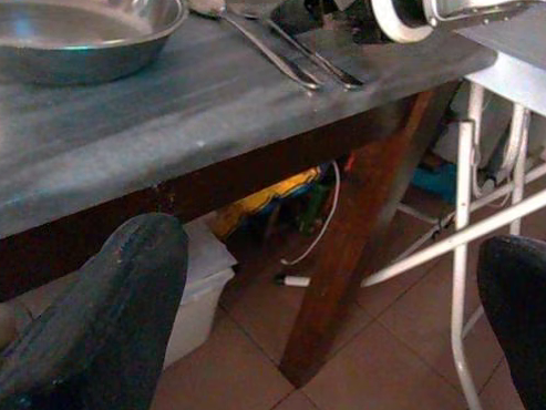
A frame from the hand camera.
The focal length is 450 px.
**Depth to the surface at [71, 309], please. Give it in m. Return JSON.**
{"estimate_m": 0.066}

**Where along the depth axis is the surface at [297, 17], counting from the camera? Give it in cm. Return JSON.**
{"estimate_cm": 38.6}

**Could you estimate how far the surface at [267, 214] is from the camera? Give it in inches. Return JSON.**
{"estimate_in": 44.5}

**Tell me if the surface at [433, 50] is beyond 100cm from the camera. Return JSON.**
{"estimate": false}

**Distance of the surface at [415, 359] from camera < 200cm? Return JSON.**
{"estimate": true}

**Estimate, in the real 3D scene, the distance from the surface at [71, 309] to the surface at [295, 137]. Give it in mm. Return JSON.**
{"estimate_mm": 288}

